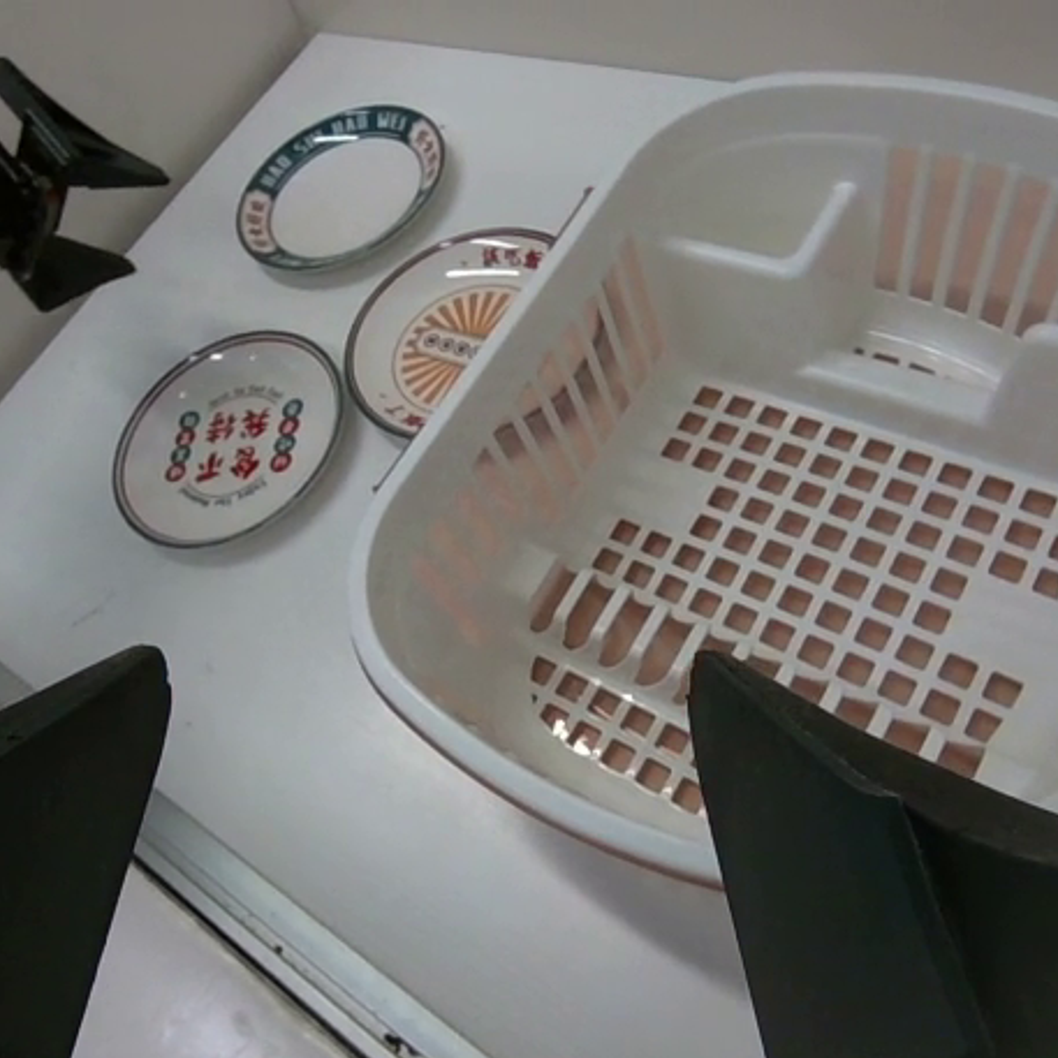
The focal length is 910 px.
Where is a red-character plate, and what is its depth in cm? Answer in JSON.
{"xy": [232, 438], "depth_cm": 71.3}
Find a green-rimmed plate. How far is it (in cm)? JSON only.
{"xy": [343, 186], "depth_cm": 81.9}
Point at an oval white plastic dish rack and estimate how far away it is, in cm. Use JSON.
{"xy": [823, 410], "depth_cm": 55.3}
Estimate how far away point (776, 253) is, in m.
0.53
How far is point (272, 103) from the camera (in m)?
0.92
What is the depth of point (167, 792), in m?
0.59
